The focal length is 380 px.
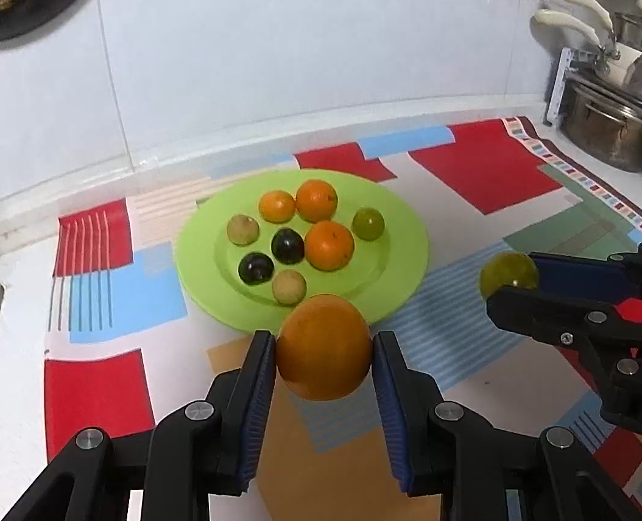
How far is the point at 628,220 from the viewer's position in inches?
14.92

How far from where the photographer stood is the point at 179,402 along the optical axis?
0.733 feet

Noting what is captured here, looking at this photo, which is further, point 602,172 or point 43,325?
point 602,172

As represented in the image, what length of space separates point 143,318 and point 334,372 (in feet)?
0.723

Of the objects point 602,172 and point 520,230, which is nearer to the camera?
point 520,230

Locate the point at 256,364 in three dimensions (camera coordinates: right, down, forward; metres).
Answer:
(-0.018, 0.029, 0.101)

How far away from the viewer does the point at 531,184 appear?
430mm

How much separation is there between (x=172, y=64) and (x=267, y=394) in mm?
352

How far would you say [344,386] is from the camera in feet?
0.373

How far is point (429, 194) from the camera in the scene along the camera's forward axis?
0.403 metres

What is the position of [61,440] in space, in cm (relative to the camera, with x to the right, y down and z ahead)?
(-16.9, 12.0, 18.0)

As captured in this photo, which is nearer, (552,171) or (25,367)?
(25,367)

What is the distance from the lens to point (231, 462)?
0.069m

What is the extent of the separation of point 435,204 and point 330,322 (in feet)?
1.019

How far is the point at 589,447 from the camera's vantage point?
18.4 centimetres

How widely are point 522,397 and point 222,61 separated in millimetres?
409

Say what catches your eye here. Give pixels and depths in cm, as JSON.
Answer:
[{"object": "green plate", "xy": [400, 252], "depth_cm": 31.1}, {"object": "green fruit", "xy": [507, 270], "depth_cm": 14.0}]

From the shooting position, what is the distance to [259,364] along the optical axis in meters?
0.101
